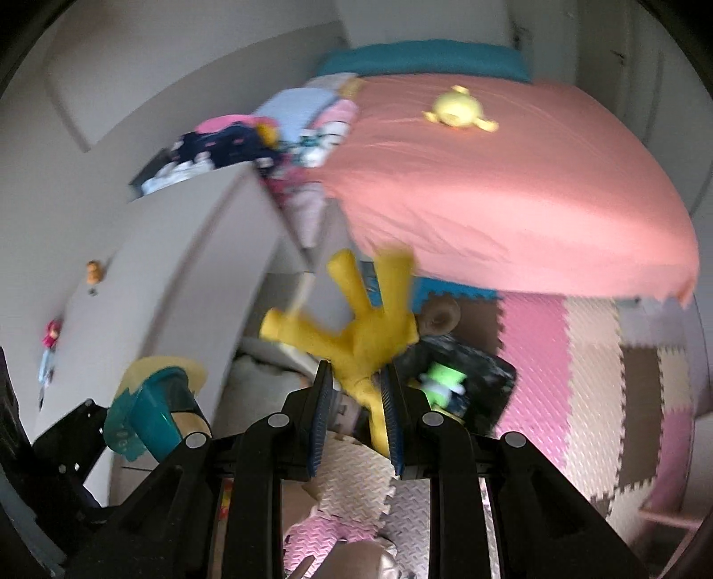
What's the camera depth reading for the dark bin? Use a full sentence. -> In camera coordinates, the dark bin has a depth of 654 mm.
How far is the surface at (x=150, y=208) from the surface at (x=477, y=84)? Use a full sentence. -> The straight-line distance between the surface at (x=150, y=208) and the surface at (x=477, y=84) is 1593 mm.
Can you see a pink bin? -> Nope
